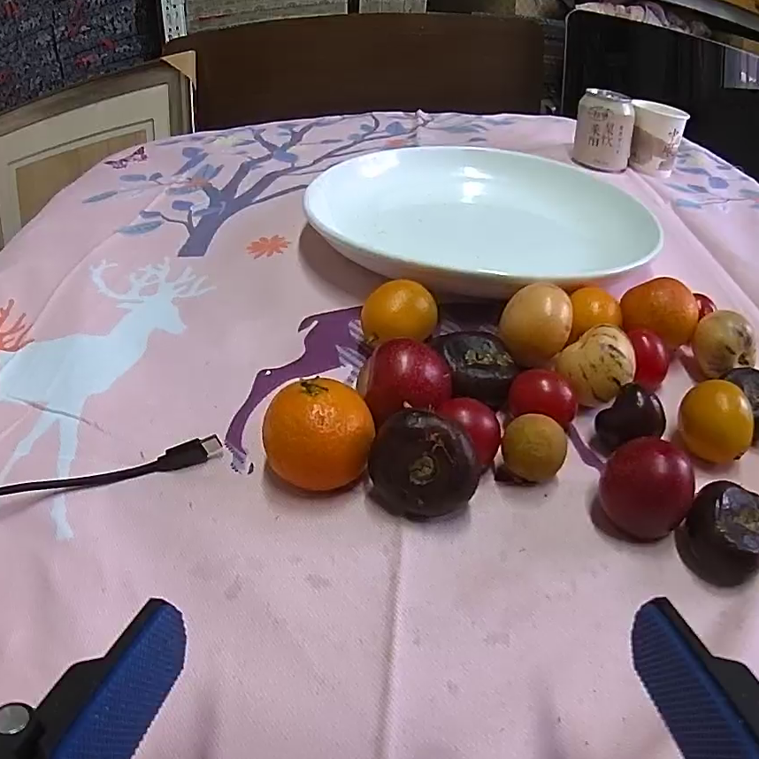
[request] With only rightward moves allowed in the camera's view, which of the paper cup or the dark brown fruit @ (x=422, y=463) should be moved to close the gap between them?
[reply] the dark brown fruit
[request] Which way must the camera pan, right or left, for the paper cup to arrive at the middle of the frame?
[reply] right
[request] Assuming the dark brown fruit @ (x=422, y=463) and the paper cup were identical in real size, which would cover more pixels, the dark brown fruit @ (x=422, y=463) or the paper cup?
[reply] the dark brown fruit
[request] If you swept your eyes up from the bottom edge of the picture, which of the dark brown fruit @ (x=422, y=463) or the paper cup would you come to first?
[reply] the dark brown fruit
